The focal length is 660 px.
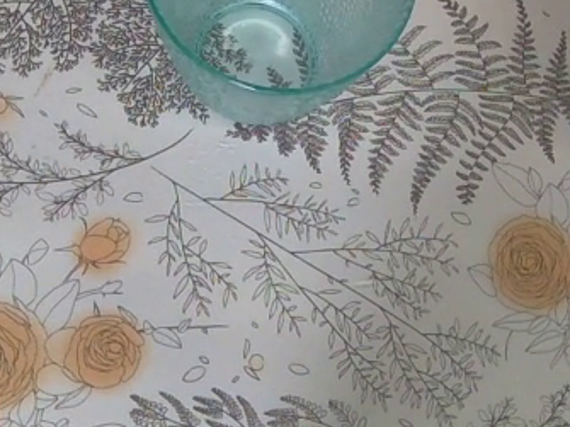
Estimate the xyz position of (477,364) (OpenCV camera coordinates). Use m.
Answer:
(0.078, 0.061, 0.274)

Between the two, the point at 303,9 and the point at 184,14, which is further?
the point at 303,9

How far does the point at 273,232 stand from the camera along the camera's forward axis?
0.879 feet

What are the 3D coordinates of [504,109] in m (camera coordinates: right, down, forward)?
(0.097, -0.046, 0.285)

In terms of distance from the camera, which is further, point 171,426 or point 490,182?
point 490,182

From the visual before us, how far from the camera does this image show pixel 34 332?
25.4cm

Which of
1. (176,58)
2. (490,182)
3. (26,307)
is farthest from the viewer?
(490,182)

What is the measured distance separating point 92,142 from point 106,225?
0.03 metres

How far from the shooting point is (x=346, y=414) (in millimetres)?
266

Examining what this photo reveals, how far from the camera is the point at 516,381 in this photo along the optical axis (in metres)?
0.28

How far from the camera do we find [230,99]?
0.20 metres

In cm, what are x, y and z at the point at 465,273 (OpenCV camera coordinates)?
(7.5, 2.4, 27.7)

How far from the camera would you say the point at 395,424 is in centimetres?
26.8

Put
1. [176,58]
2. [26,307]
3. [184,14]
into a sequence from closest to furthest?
[176,58] < [184,14] < [26,307]

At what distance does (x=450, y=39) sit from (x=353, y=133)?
0.205 feet

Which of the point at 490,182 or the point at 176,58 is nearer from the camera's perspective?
the point at 176,58

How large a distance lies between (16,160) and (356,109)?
137 millimetres

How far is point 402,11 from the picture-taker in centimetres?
18.1

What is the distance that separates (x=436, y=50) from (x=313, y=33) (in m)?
0.06

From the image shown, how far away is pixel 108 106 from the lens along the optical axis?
26.3cm

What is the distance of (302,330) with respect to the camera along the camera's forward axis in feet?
0.87

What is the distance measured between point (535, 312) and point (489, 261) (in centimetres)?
2.9

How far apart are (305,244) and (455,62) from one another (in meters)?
0.10
